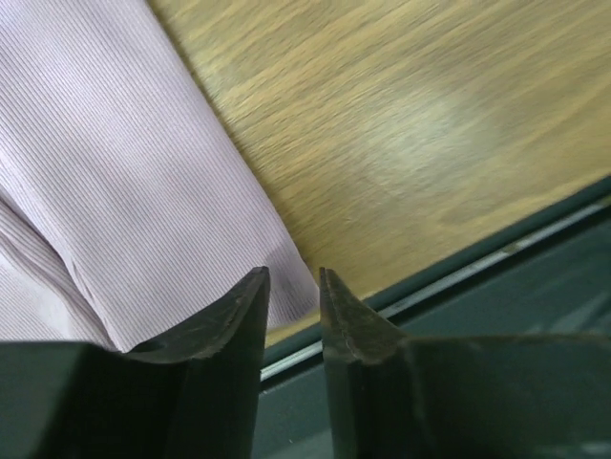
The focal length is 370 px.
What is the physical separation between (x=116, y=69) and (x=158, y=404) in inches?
5.16

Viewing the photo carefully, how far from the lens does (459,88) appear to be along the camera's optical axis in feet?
0.48

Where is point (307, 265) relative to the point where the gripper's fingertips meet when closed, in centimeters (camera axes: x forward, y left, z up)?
(2.0, -0.6, 0.2)

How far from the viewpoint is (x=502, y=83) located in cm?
14.6

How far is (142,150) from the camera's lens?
0.483ft

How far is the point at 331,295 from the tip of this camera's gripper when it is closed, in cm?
4.2

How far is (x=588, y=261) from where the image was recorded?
0.18 meters

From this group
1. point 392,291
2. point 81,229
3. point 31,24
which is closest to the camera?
point 31,24

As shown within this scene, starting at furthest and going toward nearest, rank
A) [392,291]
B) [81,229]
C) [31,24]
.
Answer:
[392,291], [81,229], [31,24]

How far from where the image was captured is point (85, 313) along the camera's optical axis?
6.39 inches

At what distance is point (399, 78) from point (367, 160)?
0.109ft

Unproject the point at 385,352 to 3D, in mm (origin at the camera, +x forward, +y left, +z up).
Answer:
(68, -14, -21)

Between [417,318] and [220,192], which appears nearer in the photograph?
[220,192]

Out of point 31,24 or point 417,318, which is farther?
point 417,318

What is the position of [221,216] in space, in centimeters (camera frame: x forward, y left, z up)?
(15.8, 3.7, 0.8)

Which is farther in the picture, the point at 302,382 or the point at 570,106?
the point at 302,382

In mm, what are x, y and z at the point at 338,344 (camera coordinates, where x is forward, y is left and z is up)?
(76, -6, -22)

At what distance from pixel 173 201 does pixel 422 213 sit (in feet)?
0.35

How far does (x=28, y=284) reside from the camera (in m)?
0.16

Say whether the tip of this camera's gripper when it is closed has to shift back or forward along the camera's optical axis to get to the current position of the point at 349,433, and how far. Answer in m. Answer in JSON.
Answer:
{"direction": "back", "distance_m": 0.082}

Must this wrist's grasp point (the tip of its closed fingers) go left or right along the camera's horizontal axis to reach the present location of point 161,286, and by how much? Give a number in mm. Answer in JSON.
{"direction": "left", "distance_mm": 58}

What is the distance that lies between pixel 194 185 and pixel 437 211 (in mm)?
105

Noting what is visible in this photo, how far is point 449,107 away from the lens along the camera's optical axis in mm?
148

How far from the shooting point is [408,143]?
0.15 meters

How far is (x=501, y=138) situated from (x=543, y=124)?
1.8cm

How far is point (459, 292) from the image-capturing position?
18.0 cm

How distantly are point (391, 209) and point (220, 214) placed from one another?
7.4 centimetres
